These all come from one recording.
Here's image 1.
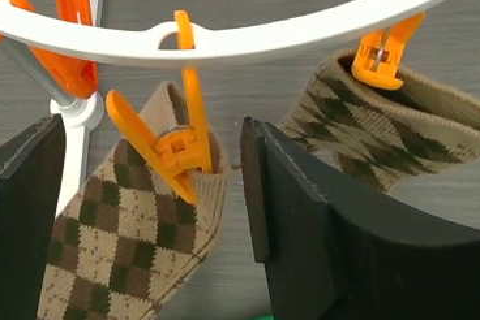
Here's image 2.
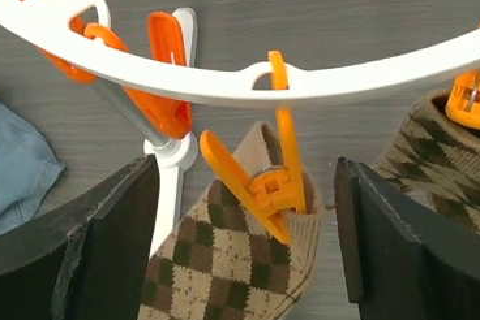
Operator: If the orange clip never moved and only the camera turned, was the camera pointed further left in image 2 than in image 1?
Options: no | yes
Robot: yes
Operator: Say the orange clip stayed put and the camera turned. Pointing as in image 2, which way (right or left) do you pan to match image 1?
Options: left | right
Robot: right
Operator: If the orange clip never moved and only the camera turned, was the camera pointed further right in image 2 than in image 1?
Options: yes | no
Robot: no
